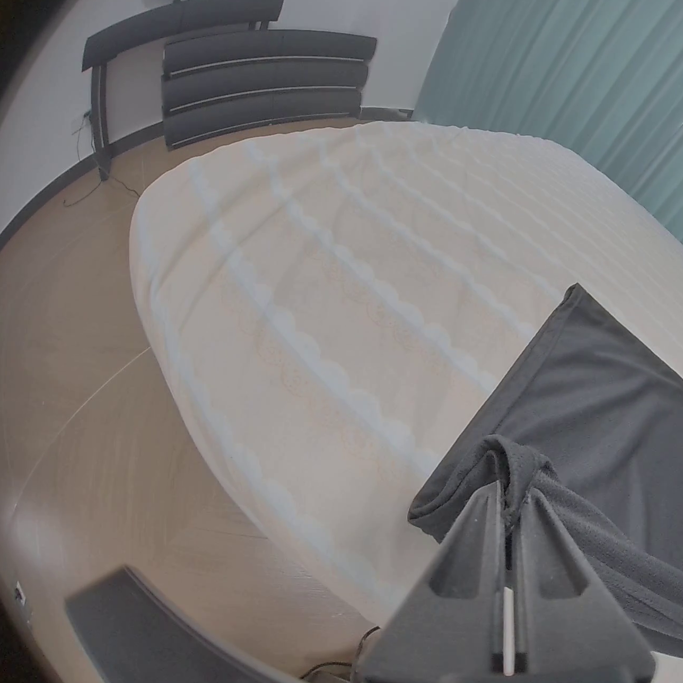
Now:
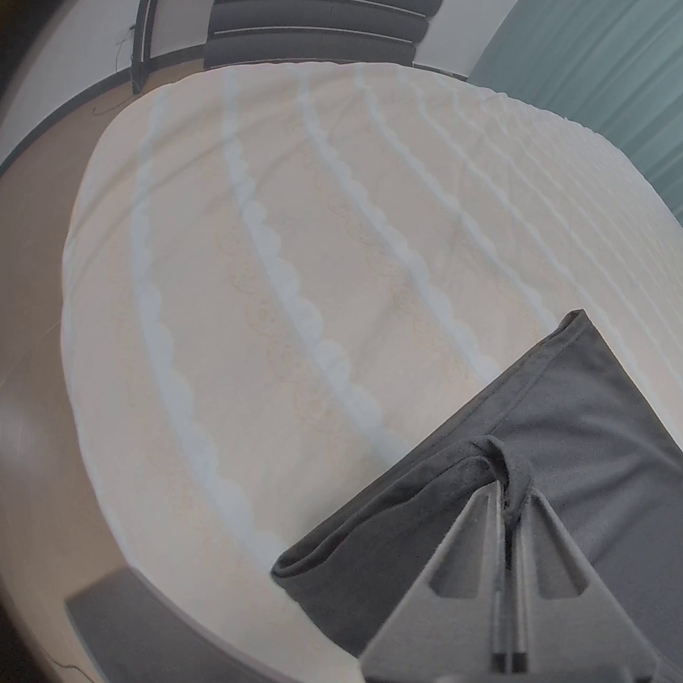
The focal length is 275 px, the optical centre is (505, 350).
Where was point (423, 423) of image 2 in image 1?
[501, 365]
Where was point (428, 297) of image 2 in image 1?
[478, 291]
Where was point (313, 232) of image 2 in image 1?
[389, 260]
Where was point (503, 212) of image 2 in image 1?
[502, 227]
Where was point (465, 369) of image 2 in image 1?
[515, 331]
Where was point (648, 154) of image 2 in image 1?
[596, 146]
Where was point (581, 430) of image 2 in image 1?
[599, 361]
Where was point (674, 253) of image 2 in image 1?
[637, 230]
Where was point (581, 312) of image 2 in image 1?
[577, 285]
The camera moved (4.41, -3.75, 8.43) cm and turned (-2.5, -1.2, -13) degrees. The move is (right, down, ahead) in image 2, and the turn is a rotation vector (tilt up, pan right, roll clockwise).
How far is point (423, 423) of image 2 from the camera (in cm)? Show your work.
Same point in image 1: (501, 365)
Lens distortion: small
Without the rotation = (501, 365) rotated by (2.5, 1.2, 13) degrees = (505, 352)
Shift in x = 505 − 423 = 82 px
Pixels from centre = 505 − 505 = 0 px
Depth = (focal length × move right − pixels from centre × move ahead) / shift = (275 × 4.41 − 0 × 8.43) / 82 = (1212.75 − 0) / 82 = 1212.75 / 82 = 14.8 cm
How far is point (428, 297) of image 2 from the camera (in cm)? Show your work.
Same point in image 1: (478, 291)
Lens distortion: small
Without the rotation = (478, 291) rotated by (2.5, 1.2, 13) degrees = (499, 275)
Shift in x = 499 − 428 = 71 px
Pixels from centre = 499 − 505 = -6 px
Depth = (focal length × move right − pixels from centre × move ahead) / shift = (275 × 4.41 − (-6) × 8.43) / 71 = (1212.75 − (-50.58)) / 71 = 1263.33 / 71 = 17.8 cm
